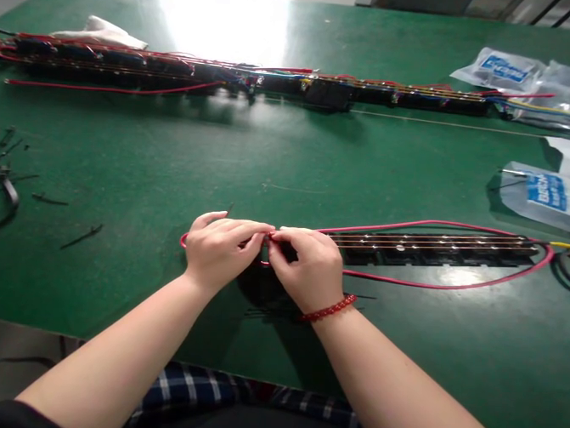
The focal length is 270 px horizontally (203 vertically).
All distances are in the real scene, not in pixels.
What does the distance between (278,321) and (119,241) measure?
26.5cm

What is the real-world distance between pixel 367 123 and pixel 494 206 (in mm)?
296

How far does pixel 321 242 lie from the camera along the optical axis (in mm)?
330

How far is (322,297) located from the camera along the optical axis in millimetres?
310

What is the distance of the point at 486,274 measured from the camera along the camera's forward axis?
41.4 centimetres

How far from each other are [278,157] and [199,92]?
288 millimetres

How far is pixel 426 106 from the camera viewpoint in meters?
0.589

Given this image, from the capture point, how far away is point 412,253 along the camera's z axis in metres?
0.391

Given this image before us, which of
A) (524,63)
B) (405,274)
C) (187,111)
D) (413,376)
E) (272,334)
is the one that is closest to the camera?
(413,376)

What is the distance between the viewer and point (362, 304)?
369 mm

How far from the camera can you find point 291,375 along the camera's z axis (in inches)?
12.74

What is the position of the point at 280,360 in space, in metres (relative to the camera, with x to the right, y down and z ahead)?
(-0.007, 0.223, 0.330)

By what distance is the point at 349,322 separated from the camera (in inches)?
11.72

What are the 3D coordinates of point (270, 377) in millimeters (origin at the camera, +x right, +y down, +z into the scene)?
(-18, 242, 321)

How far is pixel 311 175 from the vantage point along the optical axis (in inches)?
18.41

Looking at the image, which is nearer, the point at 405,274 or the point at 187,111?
the point at 405,274

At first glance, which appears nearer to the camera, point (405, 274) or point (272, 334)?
point (272, 334)

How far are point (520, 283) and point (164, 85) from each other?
0.765 m

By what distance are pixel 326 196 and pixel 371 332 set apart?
25.0 centimetres

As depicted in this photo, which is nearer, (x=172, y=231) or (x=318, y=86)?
(x=172, y=231)

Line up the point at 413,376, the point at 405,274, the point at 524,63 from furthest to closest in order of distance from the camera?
the point at 524,63, the point at 405,274, the point at 413,376

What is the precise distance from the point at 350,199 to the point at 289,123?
247mm

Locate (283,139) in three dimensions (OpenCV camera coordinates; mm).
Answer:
(-4, -189, 509)
